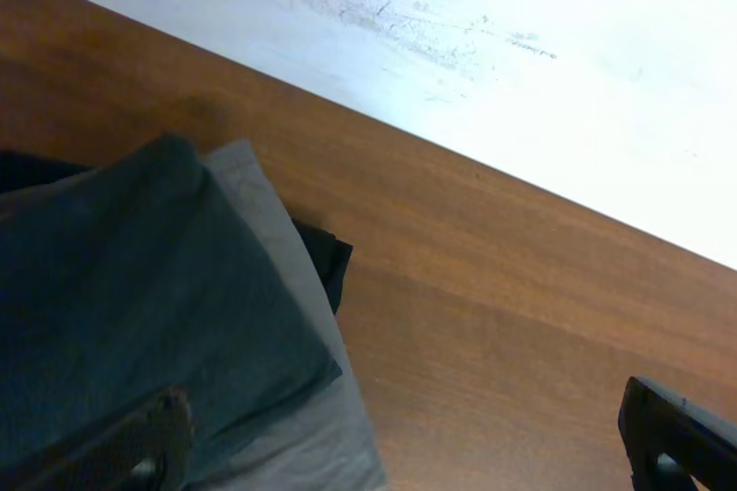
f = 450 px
Operator: I need to line up with the dark fabric near x=133, y=302. How far sideways? Give it in centimetres. No need to be exact. Tell me briefly.
Robot: 15 centimeters left, more or less.
Operator: What advance is still needed to bring the fingertips level with the dark fabric near x=133, y=302? Give it in centimetres. No need to be exact. Tell me briefly.
Robot: Looks like 13 centimeters.
